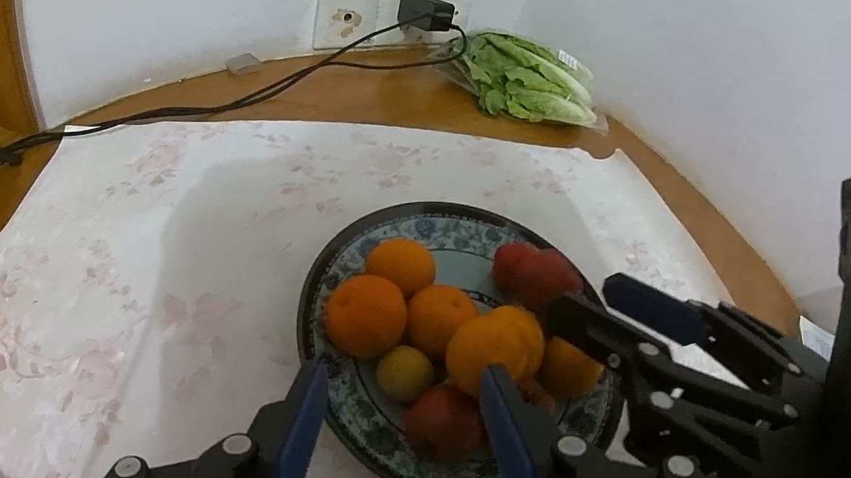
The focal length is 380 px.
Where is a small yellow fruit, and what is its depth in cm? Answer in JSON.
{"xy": [404, 371], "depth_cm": 15.2}
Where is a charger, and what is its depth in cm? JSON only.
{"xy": [418, 11], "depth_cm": 40.4}
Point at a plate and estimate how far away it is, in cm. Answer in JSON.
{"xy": [463, 236], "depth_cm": 23.4}
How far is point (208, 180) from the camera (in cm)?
23.2
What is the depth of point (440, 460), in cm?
13.9
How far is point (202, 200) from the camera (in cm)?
21.8
